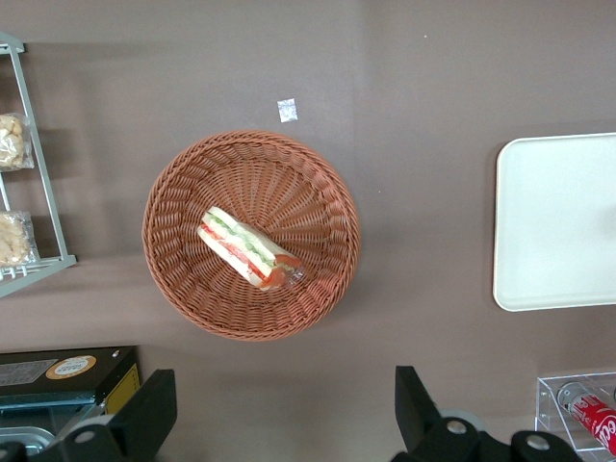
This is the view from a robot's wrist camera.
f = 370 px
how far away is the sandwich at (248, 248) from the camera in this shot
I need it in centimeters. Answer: 46.5 cm.
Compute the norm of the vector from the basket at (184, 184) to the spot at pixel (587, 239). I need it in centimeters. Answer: 60.8 cm.
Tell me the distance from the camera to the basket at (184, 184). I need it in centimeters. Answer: 51.9 cm.
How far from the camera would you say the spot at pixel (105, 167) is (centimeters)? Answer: 54.4 cm.
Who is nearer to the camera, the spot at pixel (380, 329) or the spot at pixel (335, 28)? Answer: The spot at pixel (335, 28).
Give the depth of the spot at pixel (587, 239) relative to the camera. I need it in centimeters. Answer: 56.9 cm.
